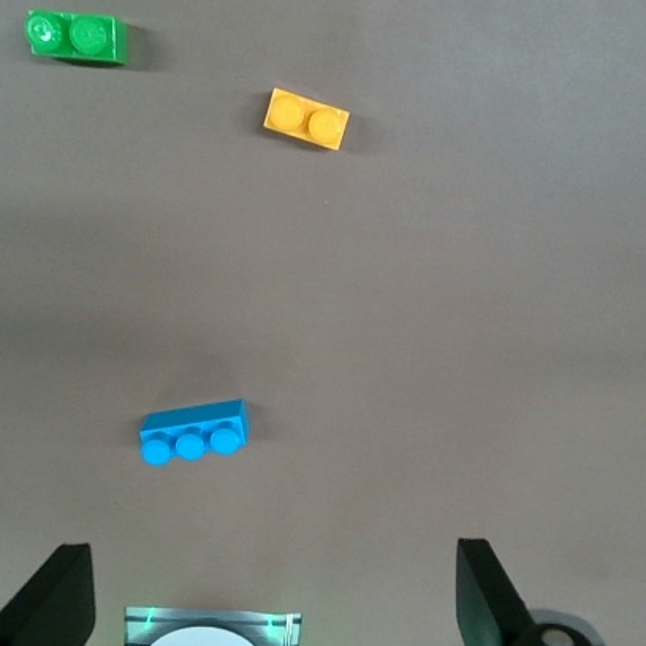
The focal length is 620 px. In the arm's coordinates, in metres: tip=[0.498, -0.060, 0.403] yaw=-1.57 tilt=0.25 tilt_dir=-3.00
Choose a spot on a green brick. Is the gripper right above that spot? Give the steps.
Green brick: pixel (75, 38)
Where the gripper would land: (287, 238)
Offset right in the image ≈ -0.149 m
Offset up in the image ≈ 0.163 m
Image right, in the arm's axes = (cos(yaw), sin(yaw)) = (cos(-1.57), sin(-1.57)) = (0.001, -1.000)
Image up, in the arm's axes = (-sin(yaw), cos(yaw)) = (1.000, 0.001)
Move = offset right × image right + offset up × image up = -0.149 × (0.001, -1.000) + 0.163 × (1.000, 0.001) = (0.163, 0.149) m
New position = tip + move = (0.498, -0.060) + (0.163, 0.149) = (0.661, 0.089) m
Distance to move = √(0.163² + 0.149²) = 0.221 m
Lined up (within 0.02 m)? 0.221 ≥ 0.02, so no
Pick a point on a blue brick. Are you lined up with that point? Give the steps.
Blue brick: pixel (195, 431)
Where the gripper would land: (287, 238)
Offset right in the image ≈ -0.090 m
Offset up in the image ≈ -0.171 m
Image right, in the arm's axes = (cos(yaw), sin(yaw)) = (cos(-1.57), sin(-1.57)) = (0.001, -1.000)
Image up, in the arm's axes = (-sin(yaw), cos(yaw)) = (1.000, 0.001)
Move = offset right × image right + offset up × image up = -0.090 × (0.001, -1.000) + (-0.171) × (1.000, 0.001) = (-0.171, 0.090) m
New position = tip + move = (0.498, -0.060) + (-0.171, 0.090) = (0.327, 0.030) m
Distance to move = √((-0.171)² + 0.090²) = 0.193 m
Lined up (within 0.02 m)? 0.193 ≥ 0.02, so no
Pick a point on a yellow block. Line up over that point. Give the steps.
Yellow block: pixel (307, 117)
Where the gripper would land: (287, 238)
Offset right in the image ≈ 0.020 m
Offset up in the image ≈ 0.104 m
Image right, in the arm's axes = (cos(yaw), sin(yaw)) = (cos(-1.57), sin(-1.57)) = (0.001, -1.000)
Image up, in the arm's axes = (-sin(yaw), cos(yaw)) = (1.000, 0.001)
Move = offset right × image right + offset up × image up = 0.020 × (0.001, -1.000) + 0.104 × (1.000, 0.001) = (0.104, -0.020) m
New position = tip + move = (0.498, -0.060) + (0.104, -0.020) = (0.602, -0.080) m
Distance to move = √(0.104² + (-0.020)²) = 0.106 m
Lined up to begin with (within 0.02 m)? 0.106 ≥ 0.02, so no
